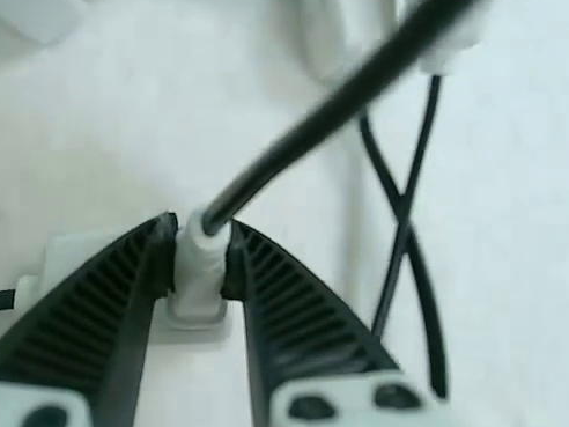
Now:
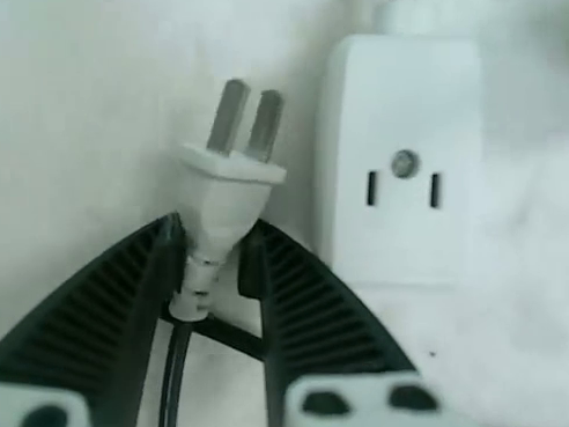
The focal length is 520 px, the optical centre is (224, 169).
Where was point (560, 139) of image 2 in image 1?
[2, 62]
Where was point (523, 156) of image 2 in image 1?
out of view
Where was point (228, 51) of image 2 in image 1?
out of view
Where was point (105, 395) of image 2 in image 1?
on the gripper
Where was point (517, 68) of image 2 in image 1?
out of view
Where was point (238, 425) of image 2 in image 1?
out of view
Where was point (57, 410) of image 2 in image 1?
on the gripper
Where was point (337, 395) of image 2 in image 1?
on the gripper
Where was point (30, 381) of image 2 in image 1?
on the gripper
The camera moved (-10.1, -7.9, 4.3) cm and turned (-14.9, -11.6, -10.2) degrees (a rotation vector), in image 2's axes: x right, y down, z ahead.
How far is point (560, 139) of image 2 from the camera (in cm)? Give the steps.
Same point in image 1: (2, 62)
Lens distortion: small
Corrected for the turn = (2, 62) rotated by (14.9, 11.6, 10.2) degrees = (138, -110)
Disparity in x = 138 - 560 = -422 px
Pixels from centre = 138 - 224 = -86 px
Depth = (focal length * move right - pixels from centre * move ahead) / disparity = (520 * (-10.1) - (-86) * 4.3) / (-422) = (-5252 - (-369.8)) / (-422) = -4882.2 / (-422) = 11.6 cm
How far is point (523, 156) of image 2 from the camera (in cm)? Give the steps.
Same point in image 1: out of view, so can't triangulate
Estimated depth: about 11.8 cm
